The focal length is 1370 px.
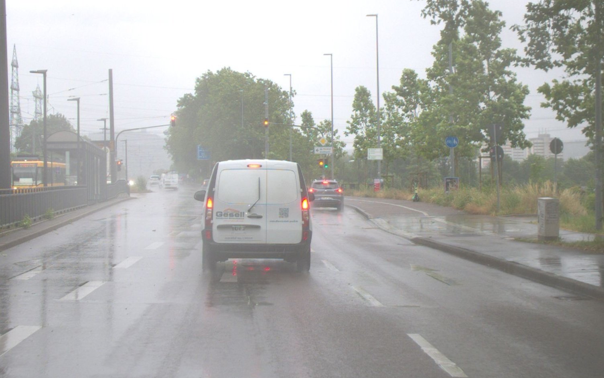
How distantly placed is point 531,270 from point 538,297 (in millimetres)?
4228

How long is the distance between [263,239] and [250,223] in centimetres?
31

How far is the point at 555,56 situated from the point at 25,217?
13209 millimetres

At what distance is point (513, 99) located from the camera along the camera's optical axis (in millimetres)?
56534

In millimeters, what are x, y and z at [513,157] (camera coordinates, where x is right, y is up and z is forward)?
(8862, 1312, 57751)

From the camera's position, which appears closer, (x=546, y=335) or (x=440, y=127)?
(x=546, y=335)

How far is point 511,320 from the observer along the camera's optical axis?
15.0 meters

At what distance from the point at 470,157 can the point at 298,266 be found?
43401 millimetres

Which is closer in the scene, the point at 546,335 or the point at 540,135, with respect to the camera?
the point at 546,335

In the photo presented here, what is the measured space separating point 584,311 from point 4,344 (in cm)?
725

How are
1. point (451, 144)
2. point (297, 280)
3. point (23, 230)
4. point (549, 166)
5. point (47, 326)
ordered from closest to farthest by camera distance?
point (47, 326) → point (297, 280) → point (23, 230) → point (549, 166) → point (451, 144)

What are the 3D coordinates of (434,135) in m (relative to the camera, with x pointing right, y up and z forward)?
(6.65, 2.64, 68.93)

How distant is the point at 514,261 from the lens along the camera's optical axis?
77.4 ft

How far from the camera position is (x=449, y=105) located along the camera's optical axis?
6880 cm

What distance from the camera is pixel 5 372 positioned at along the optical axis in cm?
1044

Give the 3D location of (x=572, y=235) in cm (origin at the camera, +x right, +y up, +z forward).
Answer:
(596, -101, 3042)

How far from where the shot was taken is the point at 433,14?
3158cm

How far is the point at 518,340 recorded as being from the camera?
43.1 ft

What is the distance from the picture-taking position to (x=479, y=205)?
168ft

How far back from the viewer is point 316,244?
20.9 meters

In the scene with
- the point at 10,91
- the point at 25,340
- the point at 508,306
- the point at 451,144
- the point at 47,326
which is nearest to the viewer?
the point at 25,340

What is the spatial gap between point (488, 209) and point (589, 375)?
39534mm

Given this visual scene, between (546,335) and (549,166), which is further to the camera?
(549,166)
